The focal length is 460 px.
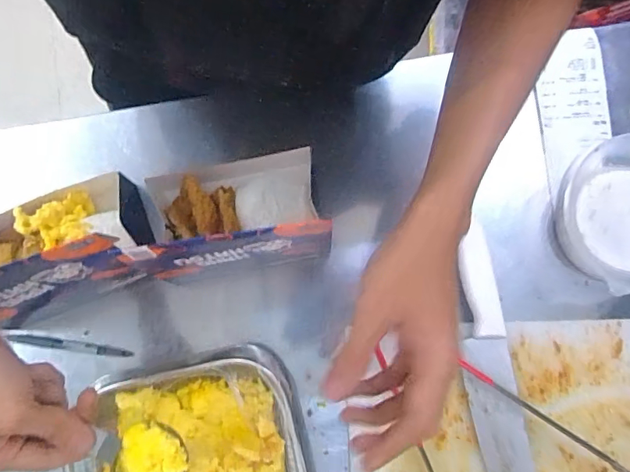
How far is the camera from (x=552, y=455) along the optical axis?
470mm

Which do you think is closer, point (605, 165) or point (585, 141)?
point (605, 165)

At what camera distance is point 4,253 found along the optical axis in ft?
1.60

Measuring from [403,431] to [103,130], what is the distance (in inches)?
18.72

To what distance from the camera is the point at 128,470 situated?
0.34 meters

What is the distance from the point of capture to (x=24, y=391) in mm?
299

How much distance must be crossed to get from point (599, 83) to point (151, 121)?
53.1 cm

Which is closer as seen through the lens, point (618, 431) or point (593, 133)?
point (618, 431)

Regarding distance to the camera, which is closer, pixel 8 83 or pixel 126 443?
pixel 126 443

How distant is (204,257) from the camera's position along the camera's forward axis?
1.323 feet

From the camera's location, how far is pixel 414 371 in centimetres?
28.3

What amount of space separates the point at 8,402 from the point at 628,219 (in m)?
0.58

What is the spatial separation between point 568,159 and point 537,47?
0.25 metres

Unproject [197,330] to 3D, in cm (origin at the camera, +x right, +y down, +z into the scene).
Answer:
(-19.1, 15.2, 74.2)

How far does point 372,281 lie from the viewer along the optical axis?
0.30 metres

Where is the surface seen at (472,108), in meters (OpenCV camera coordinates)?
(0.112, -0.091, 0.330)

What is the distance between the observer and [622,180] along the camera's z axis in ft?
1.63

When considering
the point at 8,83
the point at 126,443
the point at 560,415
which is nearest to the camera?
the point at 126,443

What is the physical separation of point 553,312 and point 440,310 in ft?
1.17

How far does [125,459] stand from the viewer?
341 millimetres

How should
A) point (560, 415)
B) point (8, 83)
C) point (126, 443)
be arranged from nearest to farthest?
point (126, 443) < point (560, 415) < point (8, 83)

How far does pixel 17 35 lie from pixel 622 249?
0.71 meters

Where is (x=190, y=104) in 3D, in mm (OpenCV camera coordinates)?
(-150, -158, 551)
